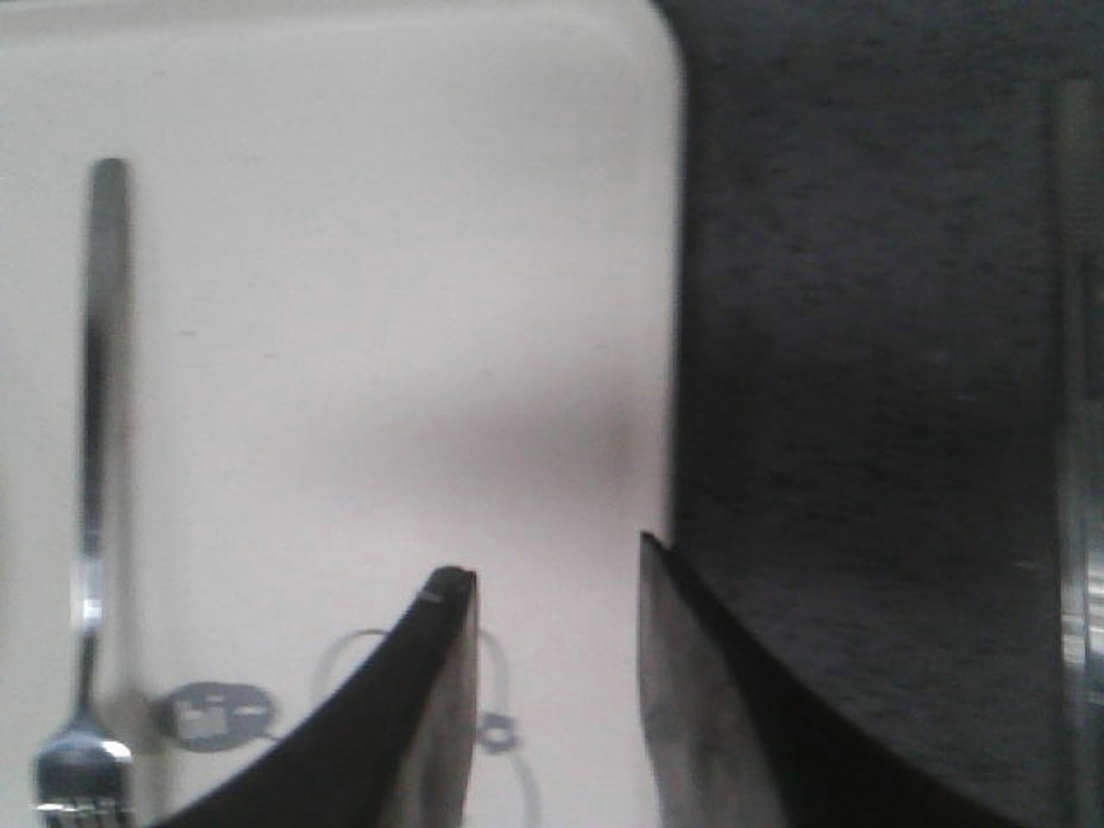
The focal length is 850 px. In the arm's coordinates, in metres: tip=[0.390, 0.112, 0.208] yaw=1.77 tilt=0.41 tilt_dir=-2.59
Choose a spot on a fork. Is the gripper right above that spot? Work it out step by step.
Fork: at (81, 766)
Where the gripper would land: (621, 532)
Error right in the image ≈ -0.129 m
Error up in the image ≈ -0.052 m
Image right, in the arm's axes = (cos(yaw), sin(yaw)) = (cos(1.77), sin(1.77)) = (-0.198, 0.980)
Image up, in the arm's axes = (-sin(yaw), cos(yaw)) = (-0.980, -0.198)
Move = error right * image right + error up * image up = -0.129 * (-0.198, 0.980) + (-0.052) * (-0.980, -0.198) = (0.077, -0.116) m
Target = tip + move = (0.390, 0.112) + (0.077, -0.116) = (0.467, -0.004) m
Distance to move = sqrt(0.077^2 + (-0.116)^2) = 0.139 m
Lined up (within 0.02 m)? 0.139 >= 0.02, so no
